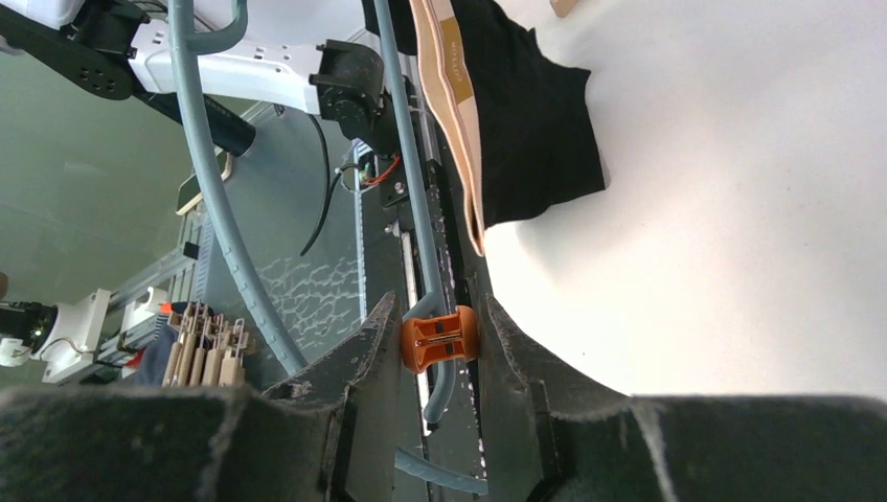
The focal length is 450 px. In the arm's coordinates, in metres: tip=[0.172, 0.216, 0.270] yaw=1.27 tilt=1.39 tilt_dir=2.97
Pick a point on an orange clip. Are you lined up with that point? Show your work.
Orange clip: at (438, 339)
Spot straight below the gripper: (638, 398)
Offset right in the image ~ 0.011 m, after correcting for the viewing angle (in raw pixels, the point is left of the landing spot)
Offset up in the image ~ -0.018 m, after correcting for the viewing angle (in raw pixels, the point is above the landing spot)
Image right, in the arm's axes = (cos(yaw), sin(yaw)) = (cos(1.27), sin(1.27)) = (0.296, 0.955)
Image up, in the arm's axes = (-sin(yaw), cos(yaw)) = (-0.955, 0.296)
Move = offset right * image right + offset up * image up = 0.011 * (0.296, 0.955) + (-0.018) * (-0.955, 0.296) = (0.020, 0.005) m
New position = tip + move = (0.172, 0.216) + (0.020, 0.005) = (0.192, 0.221) m
Distance to move = sqrt(0.020**2 + 0.005**2) = 0.021 m
Lined up (within 0.02 m)? 0.021 >= 0.02, so no
